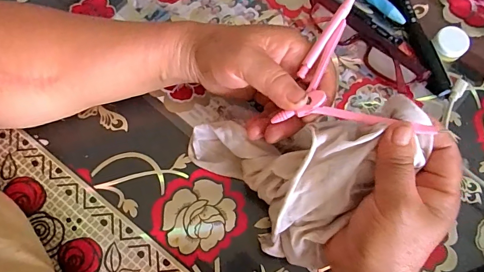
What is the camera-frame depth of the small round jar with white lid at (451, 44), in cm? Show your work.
Edges: (437, 53), (465, 32)
Physical size parallel to the image plane ≈ 3.4 cm
Size in pixels = sqrt((465 - 437)^2 + (53 - 32)^2) = 35 px
Focal length ≈ 350 px
Depth = focal length * physical size / size in pixels = 350 * 3.4 / 35 = 34.0 cm
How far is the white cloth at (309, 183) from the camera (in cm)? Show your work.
Edges: (208, 123), (428, 121)
Physical size parallel to the image plane ≈ 15.8 cm
Size in pixels = sqrt((428 - 208)^2 + (123 - 121)^2) = 220 px
Depth = focal length * physical size / size in pixels = 350 * 15.8 / 220 = 25.1 cm
